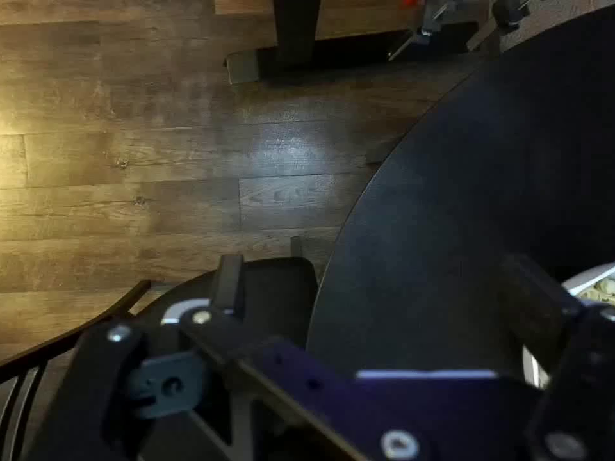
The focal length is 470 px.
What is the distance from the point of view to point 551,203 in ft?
1.987

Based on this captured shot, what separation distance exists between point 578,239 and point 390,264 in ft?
0.776

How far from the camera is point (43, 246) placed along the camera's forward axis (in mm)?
1325

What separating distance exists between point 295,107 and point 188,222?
17.69 inches

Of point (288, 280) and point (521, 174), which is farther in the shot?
point (288, 280)

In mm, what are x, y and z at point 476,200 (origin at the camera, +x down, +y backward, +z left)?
(-38, -603, -212)

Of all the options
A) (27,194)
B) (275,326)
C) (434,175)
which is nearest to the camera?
(434,175)

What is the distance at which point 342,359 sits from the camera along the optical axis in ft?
2.011

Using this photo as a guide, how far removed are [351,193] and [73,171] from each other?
0.799m

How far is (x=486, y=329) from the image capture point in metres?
0.612

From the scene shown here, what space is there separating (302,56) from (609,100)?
648mm

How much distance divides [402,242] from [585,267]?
0.231 metres

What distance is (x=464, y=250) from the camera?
60.6 cm

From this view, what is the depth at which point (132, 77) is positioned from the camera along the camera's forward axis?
1303 mm

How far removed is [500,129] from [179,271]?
100.3 centimetres

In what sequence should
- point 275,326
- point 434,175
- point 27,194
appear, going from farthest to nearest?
point 27,194, point 275,326, point 434,175

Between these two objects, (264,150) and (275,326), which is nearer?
(275,326)

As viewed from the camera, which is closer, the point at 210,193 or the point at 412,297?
the point at 412,297

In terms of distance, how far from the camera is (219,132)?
4.363 feet

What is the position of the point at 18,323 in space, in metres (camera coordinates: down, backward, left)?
(0.273, -1.338, 0.845)

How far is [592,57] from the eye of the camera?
60.0 centimetres

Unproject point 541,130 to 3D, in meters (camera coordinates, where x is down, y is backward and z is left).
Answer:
(-0.125, -0.601, -0.290)

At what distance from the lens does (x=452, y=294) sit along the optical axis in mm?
609
